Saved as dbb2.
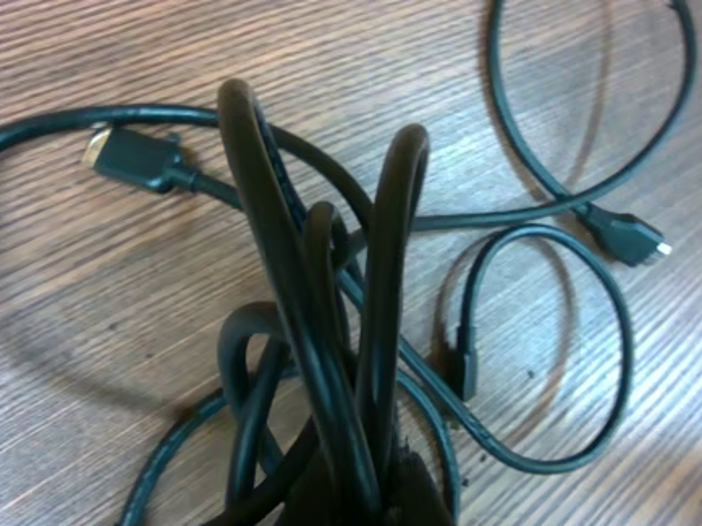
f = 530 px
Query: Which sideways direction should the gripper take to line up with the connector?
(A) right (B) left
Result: A
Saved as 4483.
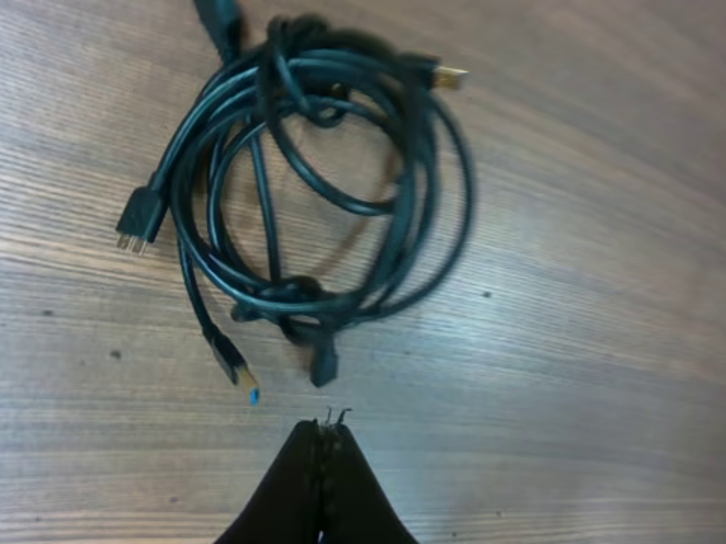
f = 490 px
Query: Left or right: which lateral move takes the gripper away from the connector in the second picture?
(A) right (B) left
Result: A
